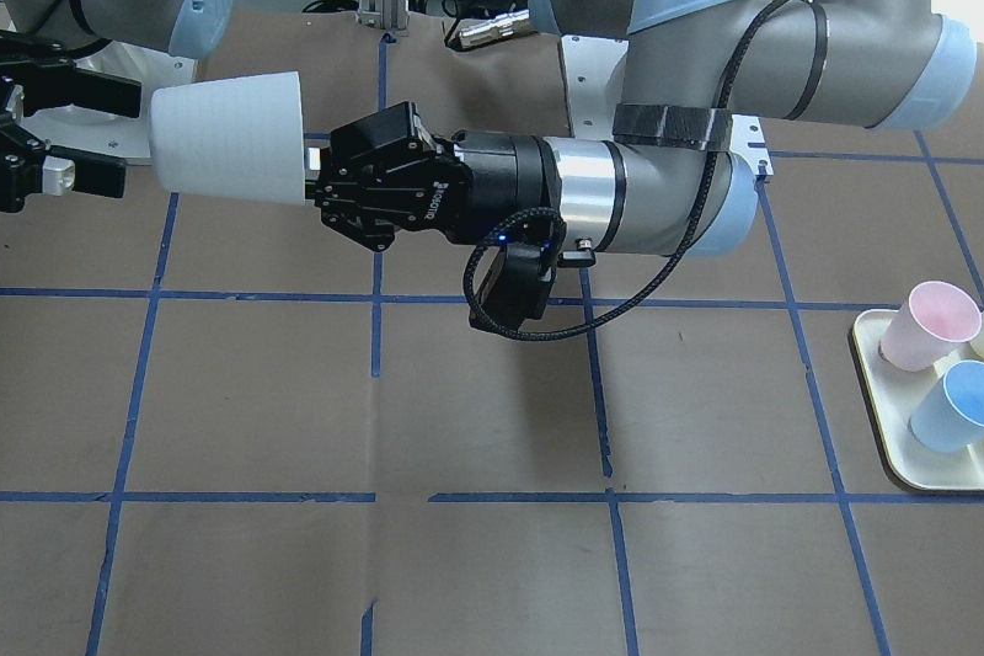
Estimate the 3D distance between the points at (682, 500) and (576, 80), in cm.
59.2
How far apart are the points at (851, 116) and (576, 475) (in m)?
0.430
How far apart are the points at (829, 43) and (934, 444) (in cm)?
52.7
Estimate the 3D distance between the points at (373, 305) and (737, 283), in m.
0.426
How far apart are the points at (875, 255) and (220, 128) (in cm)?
85.5
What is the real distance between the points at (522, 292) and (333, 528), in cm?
39.7
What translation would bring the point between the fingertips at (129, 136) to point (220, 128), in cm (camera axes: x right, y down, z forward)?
5.6, 0.0, -1.5
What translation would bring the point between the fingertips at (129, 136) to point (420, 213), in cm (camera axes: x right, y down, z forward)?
16.4, 3.0, 7.9
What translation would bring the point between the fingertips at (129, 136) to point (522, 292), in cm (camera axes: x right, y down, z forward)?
22.8, 8.6, 3.8
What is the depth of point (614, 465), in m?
0.879
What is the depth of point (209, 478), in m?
0.856
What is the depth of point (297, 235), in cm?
100.6
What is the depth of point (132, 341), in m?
0.929
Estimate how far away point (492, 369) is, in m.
0.930
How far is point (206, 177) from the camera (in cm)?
49.0
